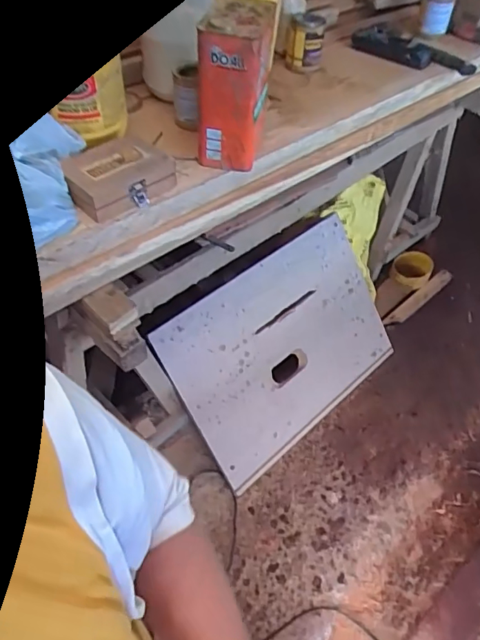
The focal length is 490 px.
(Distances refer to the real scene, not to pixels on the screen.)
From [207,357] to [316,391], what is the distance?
1.412 feet

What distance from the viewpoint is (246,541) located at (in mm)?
1424

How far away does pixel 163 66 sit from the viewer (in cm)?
98.7

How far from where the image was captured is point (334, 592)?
1337 mm

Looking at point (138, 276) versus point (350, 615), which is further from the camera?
point (350, 615)

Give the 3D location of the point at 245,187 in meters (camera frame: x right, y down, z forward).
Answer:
(0.011, -0.250, 0.934)

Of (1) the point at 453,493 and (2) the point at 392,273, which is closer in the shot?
(1) the point at 453,493

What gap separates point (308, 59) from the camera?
3.798 ft

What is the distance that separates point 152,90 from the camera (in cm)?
107.5

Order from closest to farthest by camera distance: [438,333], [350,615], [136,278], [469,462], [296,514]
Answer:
[136,278], [350,615], [296,514], [469,462], [438,333]

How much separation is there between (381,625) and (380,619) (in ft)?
0.047

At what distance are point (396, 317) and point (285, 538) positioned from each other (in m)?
0.968

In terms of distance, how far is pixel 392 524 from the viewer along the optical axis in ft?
4.836

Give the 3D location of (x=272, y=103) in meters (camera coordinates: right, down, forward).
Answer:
(0.073, -0.482, 1.102)

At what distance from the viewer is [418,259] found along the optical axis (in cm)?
201.0

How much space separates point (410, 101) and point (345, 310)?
73.6 centimetres

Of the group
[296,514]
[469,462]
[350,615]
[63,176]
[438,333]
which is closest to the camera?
[63,176]

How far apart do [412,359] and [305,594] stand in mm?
962

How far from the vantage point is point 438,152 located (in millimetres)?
1828

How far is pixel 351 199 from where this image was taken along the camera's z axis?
5.392ft

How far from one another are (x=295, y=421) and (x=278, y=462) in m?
0.139

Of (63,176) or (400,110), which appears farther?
(400,110)

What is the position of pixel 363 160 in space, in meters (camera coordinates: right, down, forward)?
(0.328, -0.425, 1.316)
